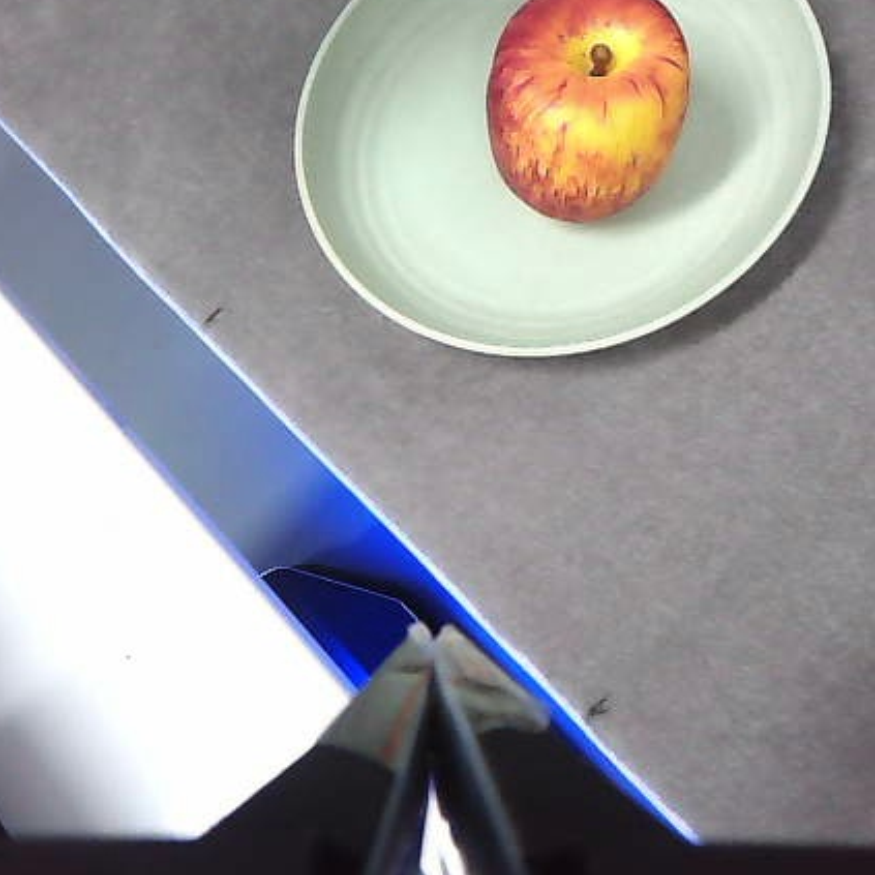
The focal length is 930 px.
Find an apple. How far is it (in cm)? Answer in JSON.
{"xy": [590, 67], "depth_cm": 30.5}
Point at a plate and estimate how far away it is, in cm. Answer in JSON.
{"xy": [414, 218], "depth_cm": 37.4}
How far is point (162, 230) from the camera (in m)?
0.401
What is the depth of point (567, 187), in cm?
32.0
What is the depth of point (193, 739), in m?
0.348
